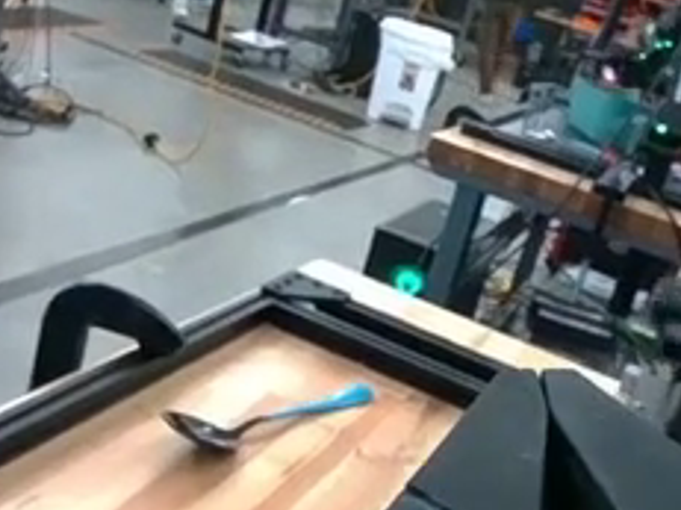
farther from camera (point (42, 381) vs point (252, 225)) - point (252, 225)
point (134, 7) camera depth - 6.0 meters
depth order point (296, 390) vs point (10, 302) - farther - point (10, 302)
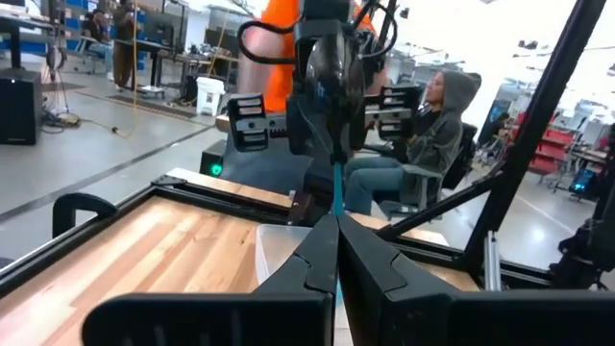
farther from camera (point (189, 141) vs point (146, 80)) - point (146, 80)
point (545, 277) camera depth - 0.7 meters
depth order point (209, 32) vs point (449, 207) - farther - point (209, 32)
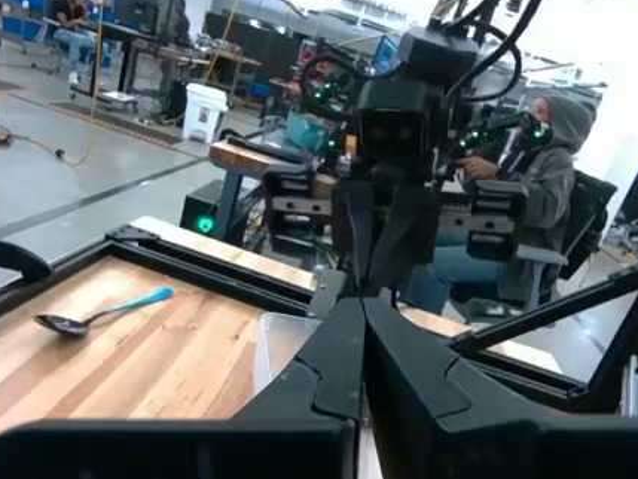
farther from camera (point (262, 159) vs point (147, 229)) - point (262, 159)
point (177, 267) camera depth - 0.7 meters
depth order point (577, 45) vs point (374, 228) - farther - point (577, 45)
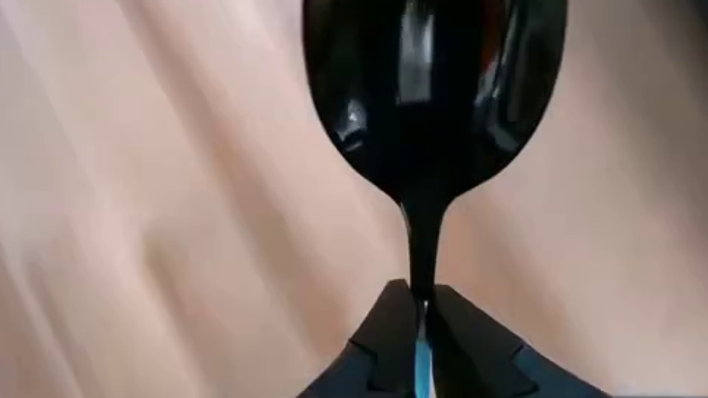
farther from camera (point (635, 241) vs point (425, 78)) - point (635, 241)
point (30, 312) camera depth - 0.2 meters
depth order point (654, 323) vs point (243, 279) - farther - point (243, 279)
